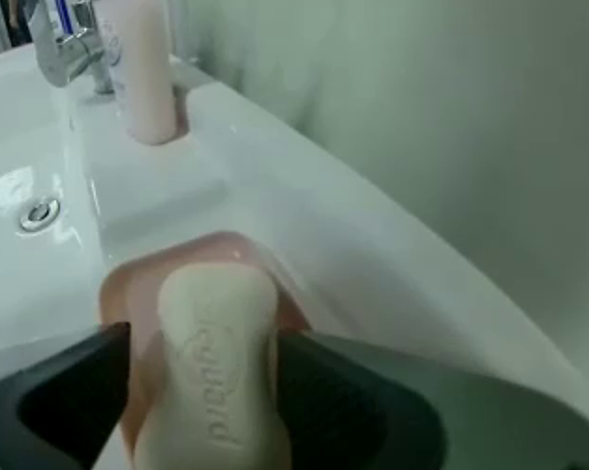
<question>From the camera, how far is the pink dish at (x=164, y=264) (cm)? Return JSON.</question>
<answer>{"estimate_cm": 13.1}</answer>
<question>Which of the point at (x=338, y=235) or the point at (x=62, y=14) is the shorter distance from the camera? Return JSON.</question>
<answer>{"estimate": "point at (x=338, y=235)"}</answer>
<question>Is the point at (x=342, y=188) nearer to the camera than the point at (x=207, y=384), or the other way round? Return JSON.</question>
<answer>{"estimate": "point at (x=207, y=384)"}</answer>
<question>Taking 78 centimeters as the threshold, is the point at (x=256, y=81) beyond it from the camera? Return JSON.</question>
<answer>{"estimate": false}</answer>
<question>Is the point at (x=389, y=272) at less than 8 centimeters from the camera? Return JSON.</question>
<answer>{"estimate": false}</answer>
<question>So how far away from us is the point at (x=66, y=375) in this picture (cm)? Return JSON.</question>
<answer>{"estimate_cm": 5.2}</answer>
<question>Work out how far the pink dish at (x=164, y=264) is from the point at (x=256, y=81). Use cm. Return JSON.</question>
<answer>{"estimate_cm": 38.4}</answer>
